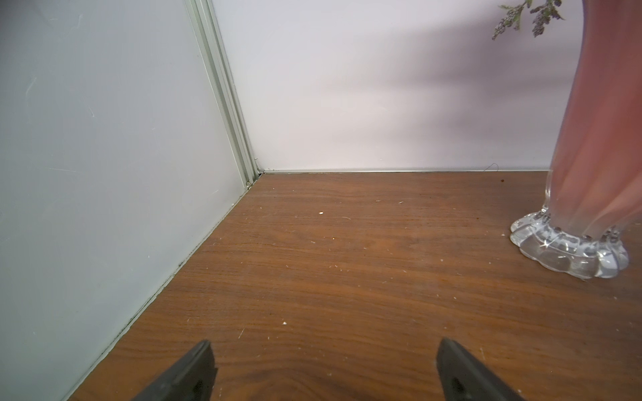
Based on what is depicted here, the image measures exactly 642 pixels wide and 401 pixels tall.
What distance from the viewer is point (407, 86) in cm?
38.7

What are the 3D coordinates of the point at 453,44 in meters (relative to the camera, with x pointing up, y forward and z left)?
(0.250, 0.345, -0.203)

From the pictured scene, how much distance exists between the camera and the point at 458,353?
0.264 feet

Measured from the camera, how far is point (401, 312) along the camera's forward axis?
21.3 cm

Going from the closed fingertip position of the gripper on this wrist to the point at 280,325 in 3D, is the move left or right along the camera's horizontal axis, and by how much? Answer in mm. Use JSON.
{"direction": "left", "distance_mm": 39}

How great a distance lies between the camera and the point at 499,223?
29.9cm

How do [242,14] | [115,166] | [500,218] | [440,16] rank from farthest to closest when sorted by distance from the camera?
[242,14] → [440,16] → [500,218] → [115,166]

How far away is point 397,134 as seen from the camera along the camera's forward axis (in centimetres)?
43.2

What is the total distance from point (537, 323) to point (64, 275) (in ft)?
1.42

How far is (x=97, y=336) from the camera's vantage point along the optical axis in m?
0.23

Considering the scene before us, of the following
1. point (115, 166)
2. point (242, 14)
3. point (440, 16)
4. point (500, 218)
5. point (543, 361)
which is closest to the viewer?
point (543, 361)

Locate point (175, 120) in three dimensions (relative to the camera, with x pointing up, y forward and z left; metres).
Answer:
(0.139, 0.340, 0.221)

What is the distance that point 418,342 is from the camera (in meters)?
0.19

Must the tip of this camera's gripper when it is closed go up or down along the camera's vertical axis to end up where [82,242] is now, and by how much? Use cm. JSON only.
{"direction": "up", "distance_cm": 2.9}

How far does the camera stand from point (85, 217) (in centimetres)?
22.8

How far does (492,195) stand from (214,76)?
1.684 ft

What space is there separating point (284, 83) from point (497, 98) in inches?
14.56

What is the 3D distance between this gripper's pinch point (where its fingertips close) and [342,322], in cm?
12.3

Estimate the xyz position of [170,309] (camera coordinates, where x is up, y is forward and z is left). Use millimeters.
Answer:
(-92, 245, 164)

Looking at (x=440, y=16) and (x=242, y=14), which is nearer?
(x=440, y=16)

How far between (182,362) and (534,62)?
521mm

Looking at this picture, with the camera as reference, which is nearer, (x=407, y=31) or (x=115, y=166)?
(x=115, y=166)

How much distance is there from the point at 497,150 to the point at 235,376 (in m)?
0.51

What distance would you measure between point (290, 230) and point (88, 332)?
23.5 cm

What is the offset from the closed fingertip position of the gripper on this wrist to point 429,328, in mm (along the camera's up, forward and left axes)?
(-40, 102, -95)

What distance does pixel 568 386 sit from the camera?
157 mm
